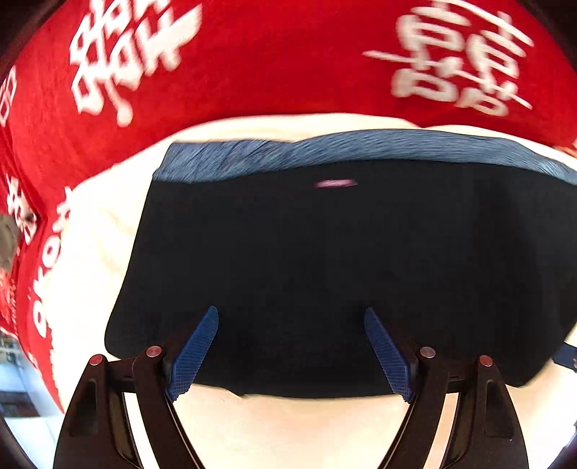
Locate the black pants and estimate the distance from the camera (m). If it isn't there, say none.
column 324, row 260, 0.14 m
